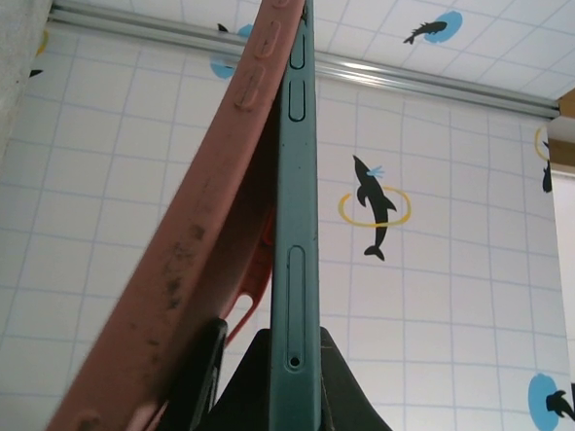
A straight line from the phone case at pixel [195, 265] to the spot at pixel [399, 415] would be 64.2 centimeters long.
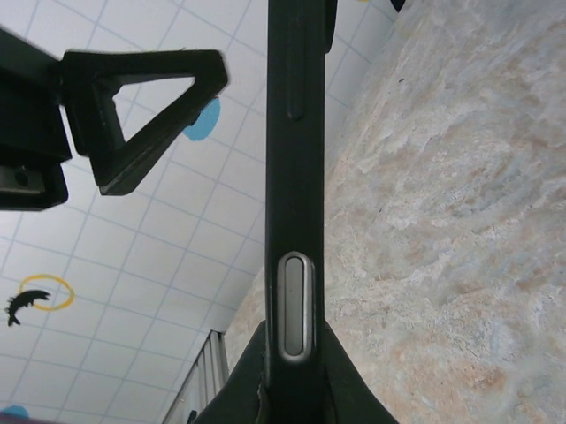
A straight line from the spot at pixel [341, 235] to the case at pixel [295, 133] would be 35.7 centimeters long.
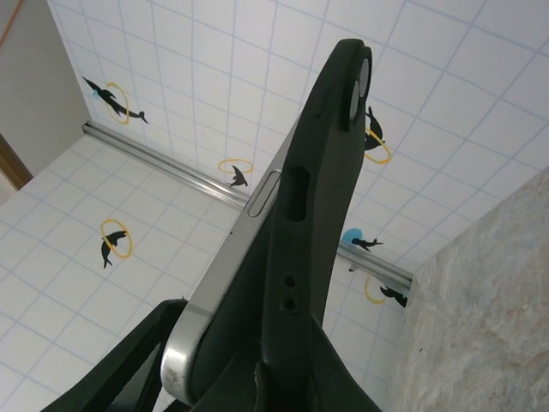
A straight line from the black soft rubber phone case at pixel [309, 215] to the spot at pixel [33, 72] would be 227.8 centimeters long.
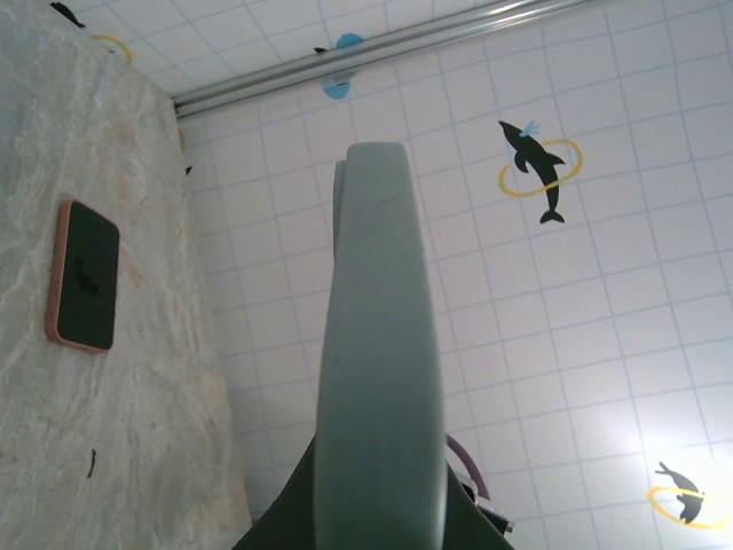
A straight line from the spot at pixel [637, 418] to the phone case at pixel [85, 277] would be 77.9 centimeters long.
